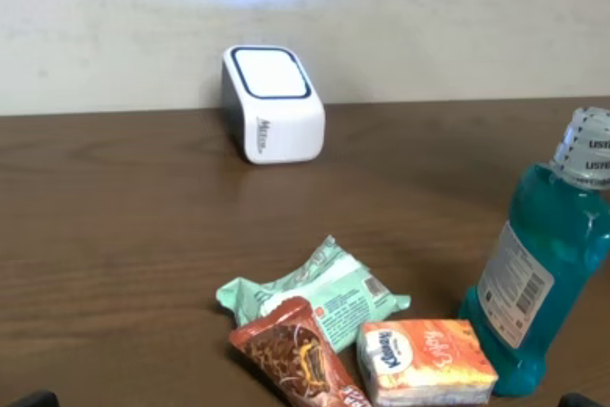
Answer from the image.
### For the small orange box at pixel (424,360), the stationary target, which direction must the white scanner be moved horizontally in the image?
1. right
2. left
1

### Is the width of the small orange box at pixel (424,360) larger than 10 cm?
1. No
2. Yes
1

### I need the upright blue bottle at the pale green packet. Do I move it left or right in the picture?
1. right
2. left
2

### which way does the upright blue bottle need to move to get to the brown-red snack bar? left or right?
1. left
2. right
1

